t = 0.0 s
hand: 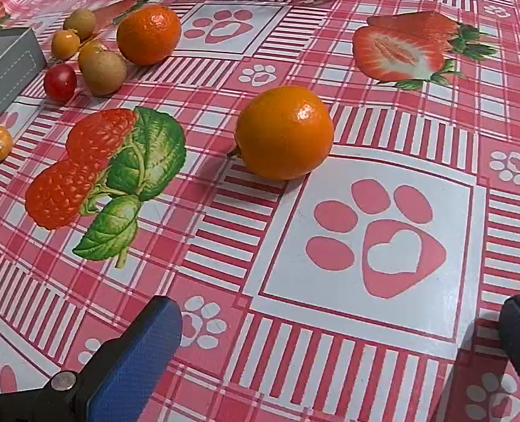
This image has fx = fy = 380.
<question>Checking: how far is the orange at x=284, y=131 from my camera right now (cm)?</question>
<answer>That's 12.5 cm.</answer>
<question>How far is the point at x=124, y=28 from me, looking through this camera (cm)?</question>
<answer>Roughly 19.4 cm from the viewpoint.</answer>
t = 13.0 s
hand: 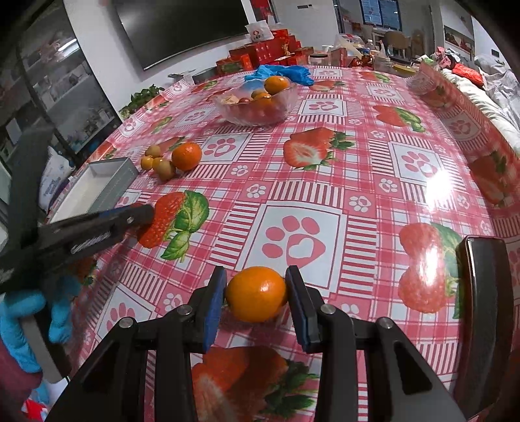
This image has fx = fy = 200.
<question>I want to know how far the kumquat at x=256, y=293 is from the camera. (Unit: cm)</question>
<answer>That's 9.5 cm.</answer>
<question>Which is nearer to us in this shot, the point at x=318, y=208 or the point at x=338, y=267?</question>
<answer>Closer: the point at x=338, y=267</answer>
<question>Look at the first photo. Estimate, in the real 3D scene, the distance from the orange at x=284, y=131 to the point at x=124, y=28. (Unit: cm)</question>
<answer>Best guess: 14.0 cm.</answer>
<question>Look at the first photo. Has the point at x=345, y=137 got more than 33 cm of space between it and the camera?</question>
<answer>nope</answer>
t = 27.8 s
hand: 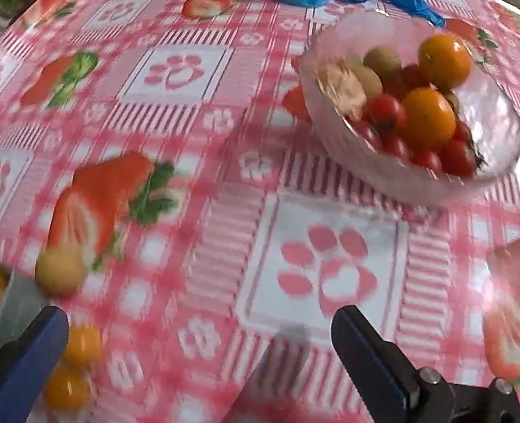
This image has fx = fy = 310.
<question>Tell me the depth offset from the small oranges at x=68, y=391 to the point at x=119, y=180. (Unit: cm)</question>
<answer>Close to 6.9 cm.</answer>
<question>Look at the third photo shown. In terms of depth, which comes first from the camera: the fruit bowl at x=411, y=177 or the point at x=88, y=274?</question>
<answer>Pretty sure it's the fruit bowl at x=411, y=177.</answer>
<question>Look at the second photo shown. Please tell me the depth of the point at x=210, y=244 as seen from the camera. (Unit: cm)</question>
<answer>About 17.0 cm from the camera.</answer>
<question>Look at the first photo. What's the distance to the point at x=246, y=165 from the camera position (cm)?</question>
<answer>Roughly 14.0 cm from the viewpoint.</answer>
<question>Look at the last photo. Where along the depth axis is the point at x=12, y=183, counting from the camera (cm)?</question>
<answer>That's 18.4 cm.</answer>
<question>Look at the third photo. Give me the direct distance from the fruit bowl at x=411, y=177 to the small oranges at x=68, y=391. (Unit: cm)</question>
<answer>17.6 cm or so.</answer>
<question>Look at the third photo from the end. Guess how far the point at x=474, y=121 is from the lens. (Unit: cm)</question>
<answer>Close to 14.7 cm.</answer>
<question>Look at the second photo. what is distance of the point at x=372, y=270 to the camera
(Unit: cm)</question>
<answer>About 12.2 cm from the camera.</answer>
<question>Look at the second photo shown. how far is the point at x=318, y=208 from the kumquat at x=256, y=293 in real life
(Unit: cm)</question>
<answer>Just about 9.8 cm.</answer>
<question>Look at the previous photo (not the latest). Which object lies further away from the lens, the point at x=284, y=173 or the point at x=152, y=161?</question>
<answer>The point at x=152, y=161, I'd say.</answer>
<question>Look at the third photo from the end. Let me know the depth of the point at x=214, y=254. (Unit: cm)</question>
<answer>13.5 cm, roughly.</answer>
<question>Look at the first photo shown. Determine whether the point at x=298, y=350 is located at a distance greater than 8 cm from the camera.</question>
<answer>yep</answer>
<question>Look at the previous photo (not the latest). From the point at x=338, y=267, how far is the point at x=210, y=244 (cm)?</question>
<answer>Looks like 10.6 cm.</answer>
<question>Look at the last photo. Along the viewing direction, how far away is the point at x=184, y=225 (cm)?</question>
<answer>Looks like 15.9 cm.</answer>
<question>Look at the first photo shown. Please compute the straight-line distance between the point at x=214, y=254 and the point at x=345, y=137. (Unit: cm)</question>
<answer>Best guess: 7.2 cm.</answer>
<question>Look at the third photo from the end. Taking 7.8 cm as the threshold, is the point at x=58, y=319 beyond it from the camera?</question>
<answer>yep</answer>
